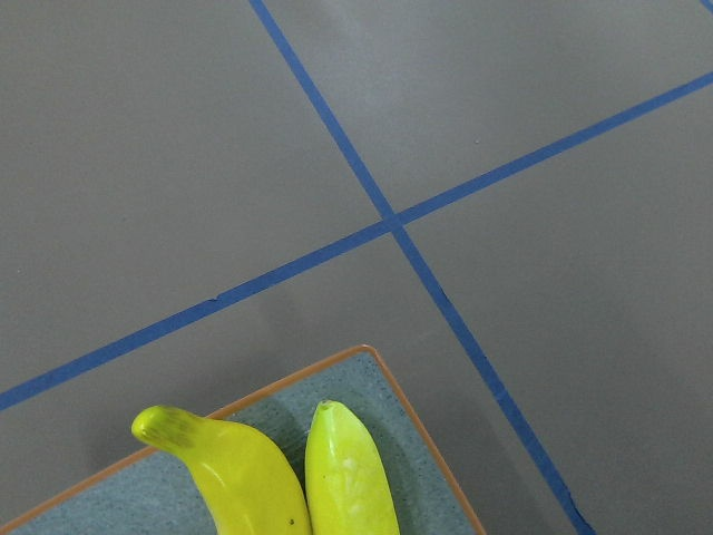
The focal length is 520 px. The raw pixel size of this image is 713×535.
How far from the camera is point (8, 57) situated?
1.279 ft

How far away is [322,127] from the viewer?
39.7 centimetres

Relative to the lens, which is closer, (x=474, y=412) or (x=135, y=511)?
(x=135, y=511)

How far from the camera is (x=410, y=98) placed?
41.7 centimetres

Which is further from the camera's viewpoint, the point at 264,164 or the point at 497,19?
the point at 497,19

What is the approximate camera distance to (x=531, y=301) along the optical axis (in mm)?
363

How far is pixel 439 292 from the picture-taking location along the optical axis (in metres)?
0.36

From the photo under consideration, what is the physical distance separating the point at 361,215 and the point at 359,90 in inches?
4.42

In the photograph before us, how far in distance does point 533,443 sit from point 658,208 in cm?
21.5

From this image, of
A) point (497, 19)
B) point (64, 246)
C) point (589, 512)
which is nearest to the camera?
point (589, 512)

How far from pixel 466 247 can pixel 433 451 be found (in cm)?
16.1

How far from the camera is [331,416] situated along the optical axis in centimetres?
24.0

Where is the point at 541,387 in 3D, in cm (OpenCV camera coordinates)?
(12.2, 7.8, 34.1)

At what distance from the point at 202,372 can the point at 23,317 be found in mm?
117

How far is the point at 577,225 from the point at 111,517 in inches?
13.83

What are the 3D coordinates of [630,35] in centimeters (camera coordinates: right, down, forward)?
(25.0, -21.5, 47.1)

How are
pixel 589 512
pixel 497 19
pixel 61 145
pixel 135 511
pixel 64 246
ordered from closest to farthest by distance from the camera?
1. pixel 135 511
2. pixel 589 512
3. pixel 64 246
4. pixel 61 145
5. pixel 497 19

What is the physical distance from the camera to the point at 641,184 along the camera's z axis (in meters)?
0.41

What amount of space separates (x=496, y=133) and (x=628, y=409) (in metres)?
0.23

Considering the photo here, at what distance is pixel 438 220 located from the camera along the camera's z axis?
0.38 metres

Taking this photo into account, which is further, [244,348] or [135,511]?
[244,348]

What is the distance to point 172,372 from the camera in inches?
12.55

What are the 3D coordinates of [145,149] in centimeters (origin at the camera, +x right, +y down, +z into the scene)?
(-15.3, -8.7, 37.3)
